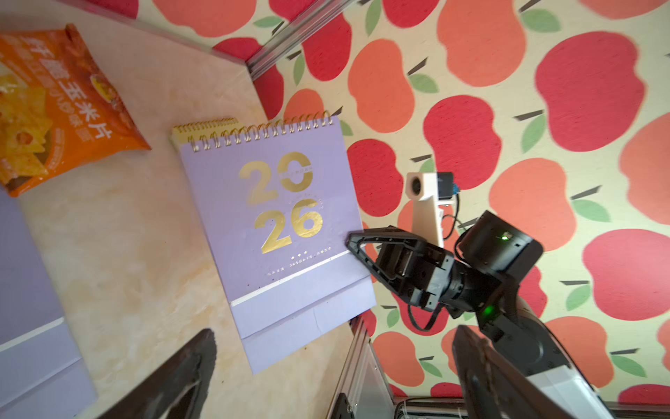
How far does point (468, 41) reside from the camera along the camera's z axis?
17.88 inches

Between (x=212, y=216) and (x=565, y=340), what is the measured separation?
0.756 m

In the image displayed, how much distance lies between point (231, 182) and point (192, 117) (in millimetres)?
265

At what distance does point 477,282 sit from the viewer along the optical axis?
25.6 centimetres

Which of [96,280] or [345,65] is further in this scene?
[345,65]

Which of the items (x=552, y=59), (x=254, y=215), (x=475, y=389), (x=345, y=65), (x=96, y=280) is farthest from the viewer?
(x=345, y=65)

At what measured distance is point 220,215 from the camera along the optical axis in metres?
0.195

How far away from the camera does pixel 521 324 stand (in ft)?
0.780

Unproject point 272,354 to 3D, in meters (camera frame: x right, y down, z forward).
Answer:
(-0.057, 0.137, 0.229)

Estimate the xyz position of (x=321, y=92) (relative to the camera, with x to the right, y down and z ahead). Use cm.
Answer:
(-2.2, -26.3, 58.3)

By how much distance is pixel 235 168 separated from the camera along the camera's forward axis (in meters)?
0.200

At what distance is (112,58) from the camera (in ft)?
0.998

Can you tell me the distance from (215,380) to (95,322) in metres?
0.152

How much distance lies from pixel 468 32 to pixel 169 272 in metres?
0.629

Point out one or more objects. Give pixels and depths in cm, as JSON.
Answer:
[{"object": "orange snack packet", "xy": [61, 109], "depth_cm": 21.3}]

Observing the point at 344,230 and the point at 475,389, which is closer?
the point at 475,389

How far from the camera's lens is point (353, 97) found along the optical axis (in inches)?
21.98

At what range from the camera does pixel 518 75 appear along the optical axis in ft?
1.437
